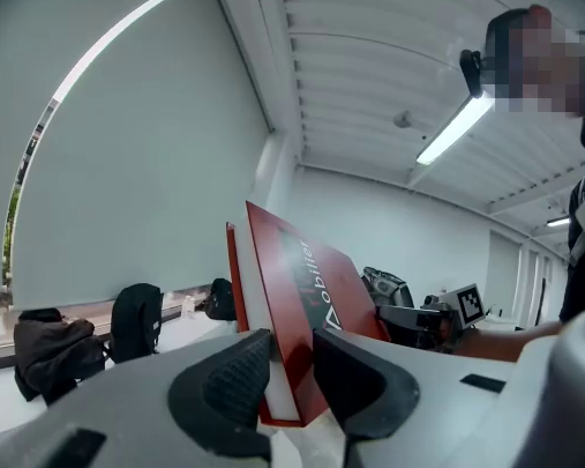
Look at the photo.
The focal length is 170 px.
Prompt: How far into the scene is the point at x=345, y=141, counting from the camera?
Response: 2.41 metres

Prompt: how far past the point at x=207, y=216 is the point at x=257, y=148, depth-wise
Response: 0.69 metres

Prompt: What's the camera depth reading for the point at x=324, y=227?
Response: 2.82 metres

Prompt: Camera distance of the point at x=392, y=134?
Response: 1.98 metres

Prompt: The point at x=215, y=217 — depth?
Response: 1.45 metres

Prompt: How much is the distance from the point at x=389, y=163 to the point at x=392, y=134?
Response: 0.69 metres

Prompt: Along the viewing direction, how far away is the point at x=389, y=163?
Response: 2.59 metres

